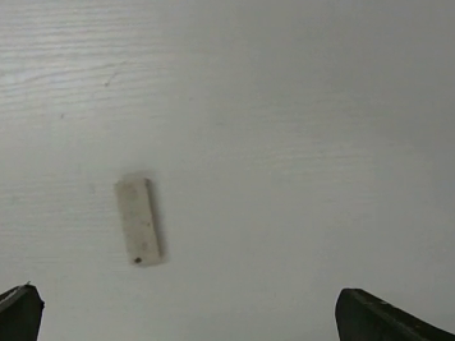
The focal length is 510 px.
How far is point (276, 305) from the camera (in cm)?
32.5
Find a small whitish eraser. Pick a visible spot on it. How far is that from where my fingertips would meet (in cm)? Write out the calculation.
Where the fingertips would meet: pixel (184, 299), depth: about 14.9 cm
Small whitish eraser: pixel (133, 189), depth: about 31.9 cm
Ahead = object depth - fingertip depth = 31.9 - 14.9 = 17.0 cm
Right of the fingertips: about -3.2 cm
Down from the fingertips: about -4.6 cm
Straight-line distance = sqrt(ahead^2 + right^2 + down^2) = sqrt(17.0^2 + (-3.2)^2 + (-4.6)^2) = 17.9 cm
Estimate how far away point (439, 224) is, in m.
0.31
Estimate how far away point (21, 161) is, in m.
0.33
